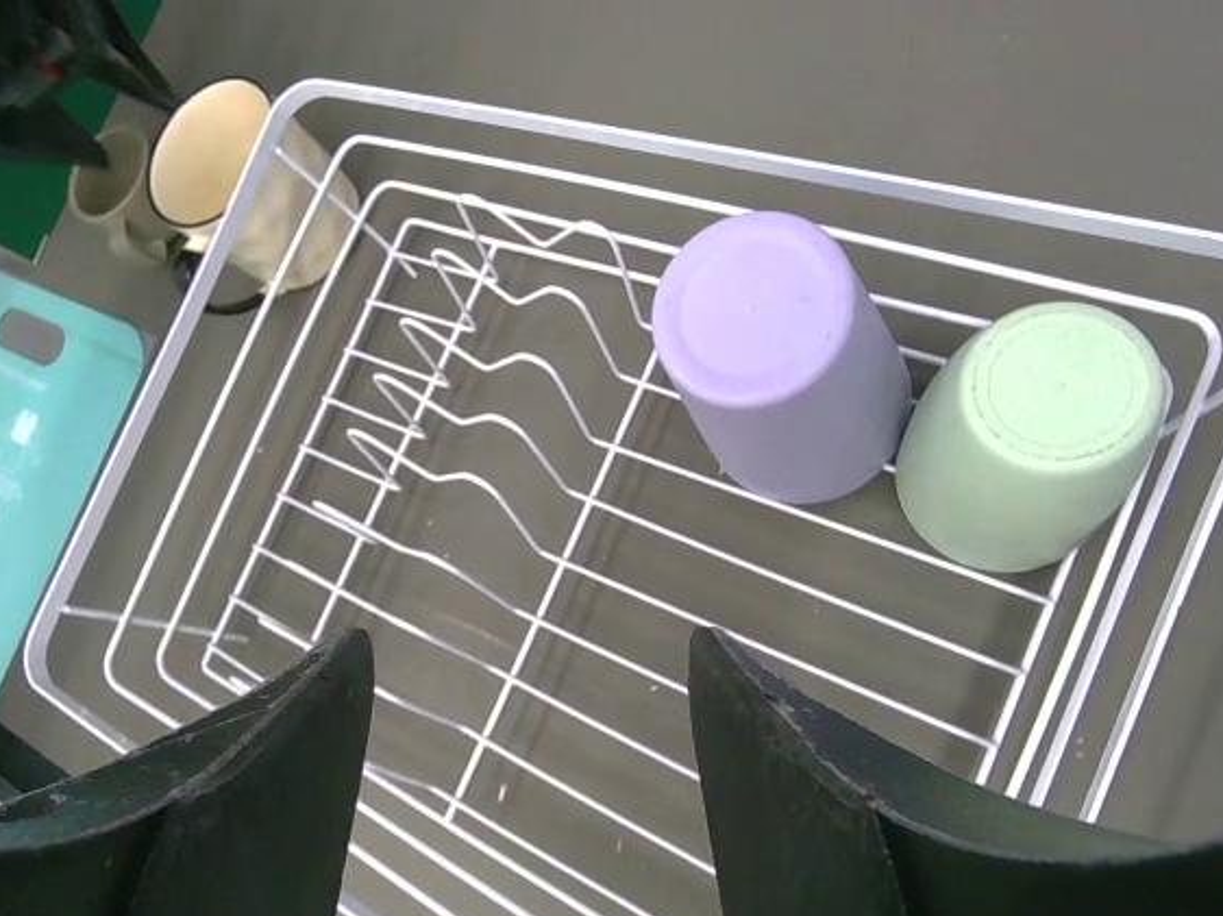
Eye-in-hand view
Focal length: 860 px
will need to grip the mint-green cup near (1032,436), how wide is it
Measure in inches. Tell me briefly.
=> The mint-green cup near (1032,436) is roughly 2.8 in across.
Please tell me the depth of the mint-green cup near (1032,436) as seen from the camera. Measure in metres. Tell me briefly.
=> The mint-green cup near (1032,436) is at a depth of 0.240 m.
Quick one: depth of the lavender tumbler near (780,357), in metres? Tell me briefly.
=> From where the picture was taken, the lavender tumbler near (780,357) is about 0.247 m away.
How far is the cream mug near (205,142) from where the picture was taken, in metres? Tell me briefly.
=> The distance between the lens and the cream mug near (205,142) is 0.470 m.
